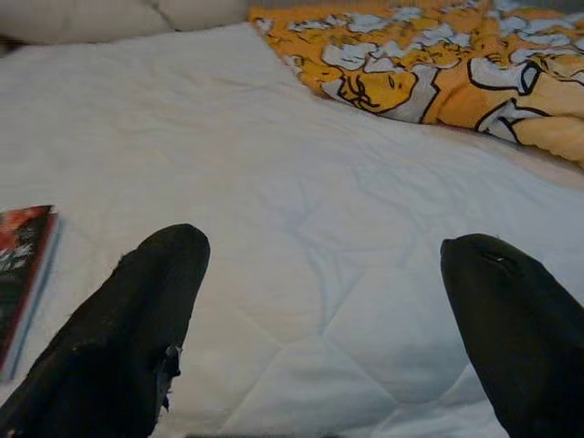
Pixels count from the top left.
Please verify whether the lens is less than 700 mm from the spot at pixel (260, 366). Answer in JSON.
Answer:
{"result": true}
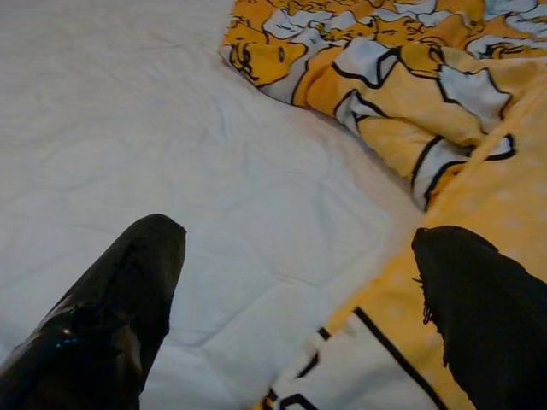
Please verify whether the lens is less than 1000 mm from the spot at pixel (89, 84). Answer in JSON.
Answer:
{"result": true}
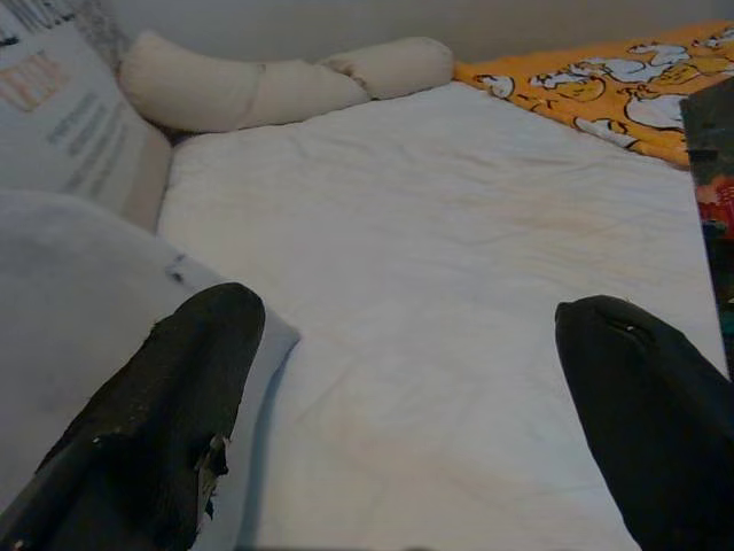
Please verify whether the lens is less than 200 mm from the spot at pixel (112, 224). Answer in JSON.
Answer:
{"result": false}
